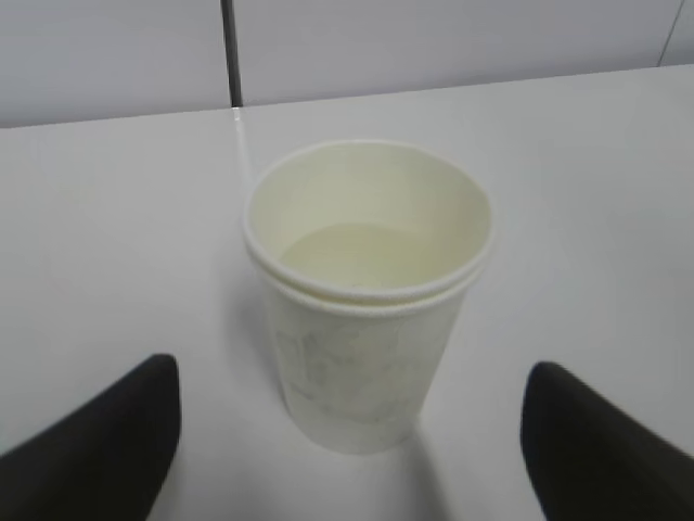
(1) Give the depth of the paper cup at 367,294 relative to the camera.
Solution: 4.8 in
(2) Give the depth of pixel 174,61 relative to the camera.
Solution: 14.1 in
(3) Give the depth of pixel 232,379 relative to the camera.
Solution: 7.9 in
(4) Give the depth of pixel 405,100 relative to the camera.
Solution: 15.8 in
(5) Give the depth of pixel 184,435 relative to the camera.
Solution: 7.2 in
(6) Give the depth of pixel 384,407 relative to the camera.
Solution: 6.3 in
